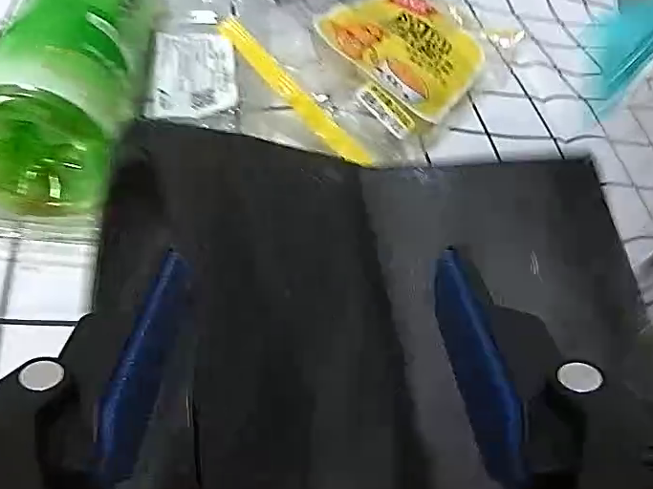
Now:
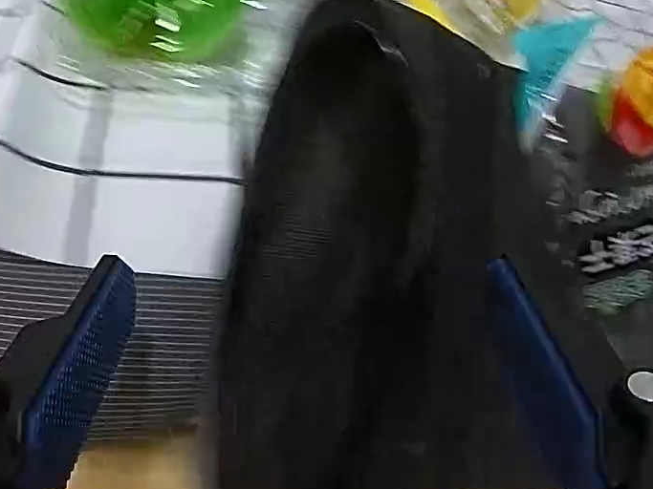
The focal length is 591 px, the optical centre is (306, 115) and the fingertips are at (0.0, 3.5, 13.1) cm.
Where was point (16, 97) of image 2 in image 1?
out of view
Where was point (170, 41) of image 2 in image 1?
[57, 199]
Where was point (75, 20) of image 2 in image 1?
out of view
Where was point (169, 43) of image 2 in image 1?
[58, 201]
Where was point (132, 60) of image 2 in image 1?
[36, 213]
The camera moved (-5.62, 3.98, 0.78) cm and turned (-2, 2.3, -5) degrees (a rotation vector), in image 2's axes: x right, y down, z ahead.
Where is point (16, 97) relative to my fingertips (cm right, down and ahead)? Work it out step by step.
Match in image 1: out of view, so can't triangulate
Estimated depth: about 17.9 cm
Right of the camera: about -9.6 cm
Down from the camera: about -0.6 cm
Offset = (right, down, depth) - fingertips = (-9.6, -0.6, 17.9) - (0.0, 3.5, 13.1) = (-9.6, -4.1, 4.8) cm
Between the fingers? no
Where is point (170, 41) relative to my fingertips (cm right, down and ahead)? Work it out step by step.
Match in image 1: (57, 199)
Lens distortion: too large to triangulate
Estimated depth: about 19.7 cm
Right of the camera: about -4.7 cm
Down from the camera: about -2.5 cm
Offset = (right, down, depth) - fingertips = (-4.7, -2.5, 19.7) - (0.0, 3.5, 13.1) = (-4.7, -6.0, 6.6) cm
Between the fingers? no
